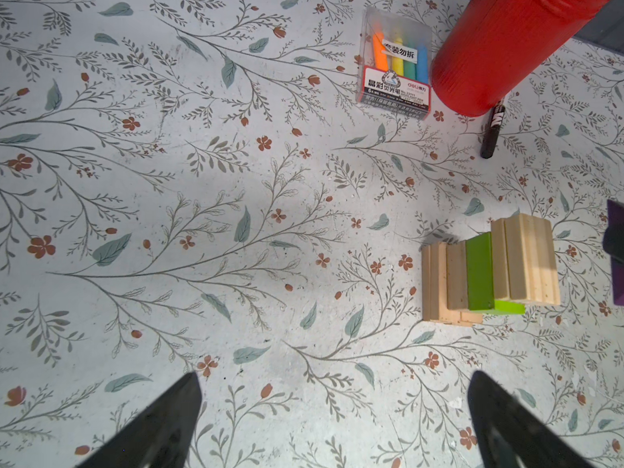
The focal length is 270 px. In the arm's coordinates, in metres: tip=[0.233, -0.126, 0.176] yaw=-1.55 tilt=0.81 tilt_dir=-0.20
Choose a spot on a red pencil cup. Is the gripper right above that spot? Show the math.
Red pencil cup: at (511, 29)
Going straight down, the gripper lands at: (291, 352)
Offset right in the picture ~ 0.201 m
Offset up in the picture ~ 0.290 m
Picture right, in the arm's axes = (cos(yaw), sin(yaw)) = (cos(-1.55), sin(-1.55)) = (0.021, -1.000)
Picture up, in the arm's axes = (-sin(yaw), cos(yaw)) = (1.000, 0.021)
Move = offset right * picture right + offset up * picture up = 0.201 * (0.021, -1.000) + 0.290 * (1.000, 0.021) = (0.294, -0.195) m
Goal = tip + move = (0.233, -0.126) + (0.294, -0.195) = (0.527, -0.321) m
Length of the move = sqrt(0.294**2 + (-0.195)**2) = 0.353 m
Lined up (within 0.02 m)? 0.353 >= 0.02, so no
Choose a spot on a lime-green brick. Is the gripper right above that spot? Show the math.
Lime-green brick: at (479, 244)
Going straight down, the gripper lands at: (291, 352)
Offset right in the picture ~ 0.153 m
Offset up in the picture ~ 0.084 m
Picture right, in the arm's axes = (cos(yaw), sin(yaw)) = (cos(-1.55), sin(-1.55)) = (0.021, -1.000)
Picture up, in the arm's axes = (-sin(yaw), cos(yaw)) = (1.000, 0.021)
Move = offset right * picture right + offset up * picture up = 0.153 * (0.021, -1.000) + 0.084 * (1.000, 0.021) = (0.087, -0.151) m
Goal = tip + move = (0.233, -0.126) + (0.087, -0.151) = (0.320, -0.277) m
Length of the move = sqrt(0.087**2 + (-0.151)**2) = 0.174 m
Lined up (within 0.02 m)? 0.174 >= 0.02, so no
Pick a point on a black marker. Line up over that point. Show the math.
Black marker: at (498, 115)
Going straight down, the gripper lands at: (291, 352)
Offset right in the picture ~ 0.268 m
Offset up in the picture ~ 0.276 m
Picture right, in the arm's axes = (cos(yaw), sin(yaw)) = (cos(-1.55), sin(-1.55)) = (0.021, -1.000)
Picture up, in the arm's axes = (-sin(yaw), cos(yaw)) = (1.000, 0.021)
Move = offset right * picture right + offset up * picture up = 0.268 * (0.021, -1.000) + 0.276 * (1.000, 0.021) = (0.282, -0.262) m
Goal = tip + move = (0.233, -0.126) + (0.282, -0.262) = (0.515, -0.388) m
Length of the move = sqrt(0.282**2 + (-0.262)**2) = 0.385 m
Lined up before the move (within 0.02 m)? 0.385 >= 0.02, so no
